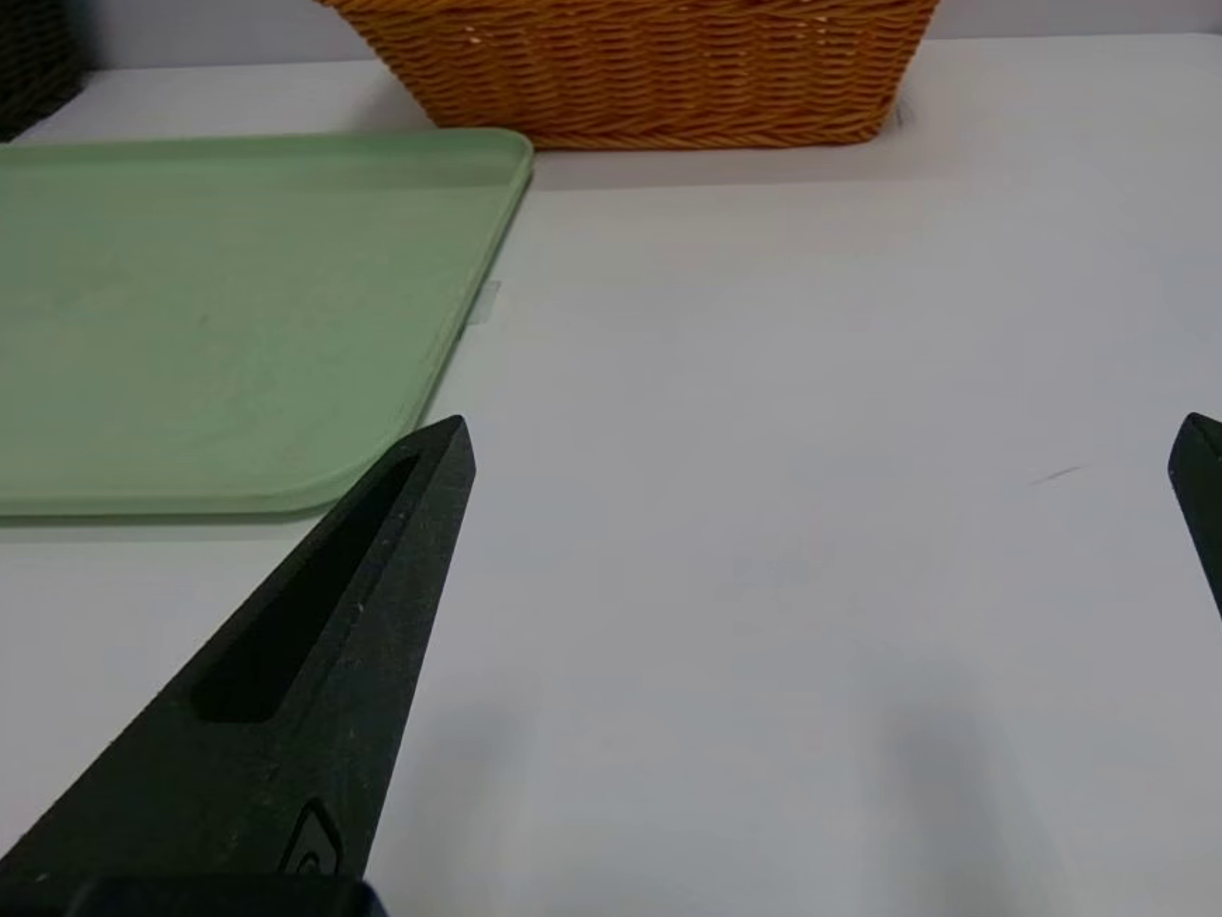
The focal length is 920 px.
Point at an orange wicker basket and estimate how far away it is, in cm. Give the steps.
Pixel: (580, 58)
Endpoints: (383, 60), (909, 60)
Size in pixels = 909 - 383 = 526 px
Actual size ≈ 24.4 cm
Distance from the camera = focal length · actual size / size in pixels = 920 · 24.4 / 526 = 42.7 cm
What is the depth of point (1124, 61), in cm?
53.5
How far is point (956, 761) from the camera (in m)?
0.20
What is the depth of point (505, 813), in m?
0.20
